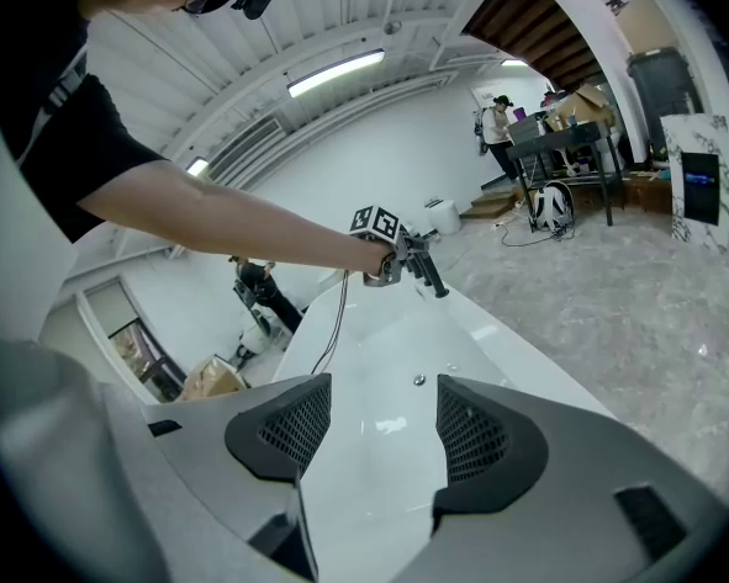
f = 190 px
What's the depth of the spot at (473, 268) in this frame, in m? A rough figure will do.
Roughly 1.58 meters from the viewpoint.
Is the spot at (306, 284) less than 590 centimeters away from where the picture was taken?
Yes.
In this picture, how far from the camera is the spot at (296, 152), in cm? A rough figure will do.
The depth is 260 centimeters.
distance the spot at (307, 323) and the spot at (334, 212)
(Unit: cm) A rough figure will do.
Roughly 246 centimeters in a straight line.
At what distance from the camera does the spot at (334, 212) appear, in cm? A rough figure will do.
Roughly 305 centimeters from the viewpoint.
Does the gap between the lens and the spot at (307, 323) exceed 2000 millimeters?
No.
